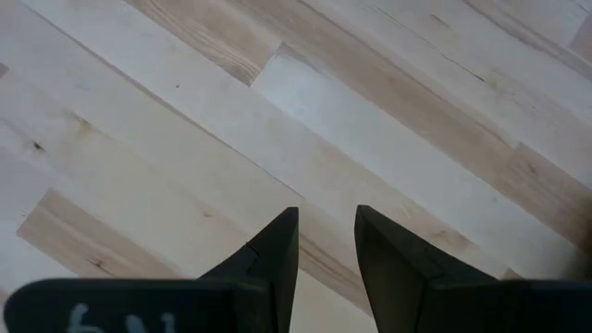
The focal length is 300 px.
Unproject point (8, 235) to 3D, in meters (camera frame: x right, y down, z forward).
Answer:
(-0.200, 0.046, 0.203)

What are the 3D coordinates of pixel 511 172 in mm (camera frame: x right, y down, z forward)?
(162, 4, 231)

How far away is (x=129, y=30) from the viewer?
21.8 cm

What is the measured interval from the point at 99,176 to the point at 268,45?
0.503ft

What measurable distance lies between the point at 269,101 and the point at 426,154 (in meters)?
0.125

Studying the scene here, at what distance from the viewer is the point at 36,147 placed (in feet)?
0.684

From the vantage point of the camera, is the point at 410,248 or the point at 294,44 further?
the point at 294,44

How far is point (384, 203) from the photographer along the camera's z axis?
22.3cm

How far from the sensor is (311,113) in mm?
223

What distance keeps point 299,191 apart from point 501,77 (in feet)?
0.600

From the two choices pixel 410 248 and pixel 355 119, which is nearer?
pixel 410 248

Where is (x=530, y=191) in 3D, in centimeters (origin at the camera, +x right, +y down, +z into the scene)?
(17.7, 1.9, 23.1)

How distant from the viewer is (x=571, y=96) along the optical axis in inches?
9.36

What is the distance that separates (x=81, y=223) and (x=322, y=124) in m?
0.183

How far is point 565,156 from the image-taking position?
235 millimetres

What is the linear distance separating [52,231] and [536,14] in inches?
15.73

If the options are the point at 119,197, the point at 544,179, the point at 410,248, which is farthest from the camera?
the point at 544,179

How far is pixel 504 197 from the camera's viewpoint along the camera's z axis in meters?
0.230

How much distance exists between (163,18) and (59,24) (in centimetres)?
7.3

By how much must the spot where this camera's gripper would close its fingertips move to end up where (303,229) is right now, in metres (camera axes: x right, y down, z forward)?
(-0.010, 0.026, 0.109)

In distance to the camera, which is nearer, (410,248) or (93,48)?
(410,248)

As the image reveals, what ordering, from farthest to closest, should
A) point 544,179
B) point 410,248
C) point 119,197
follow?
point 544,179, point 119,197, point 410,248

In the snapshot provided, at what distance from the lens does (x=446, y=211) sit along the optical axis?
22.6 centimetres

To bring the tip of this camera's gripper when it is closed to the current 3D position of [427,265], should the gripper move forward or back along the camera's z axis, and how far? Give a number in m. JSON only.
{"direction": "back", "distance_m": 0.045}

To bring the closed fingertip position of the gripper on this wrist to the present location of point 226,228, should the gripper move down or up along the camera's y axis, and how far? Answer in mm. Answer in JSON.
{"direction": "down", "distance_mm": 24}

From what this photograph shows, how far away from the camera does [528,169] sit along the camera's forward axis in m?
0.232

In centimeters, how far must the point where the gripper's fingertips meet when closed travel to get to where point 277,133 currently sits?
12.3
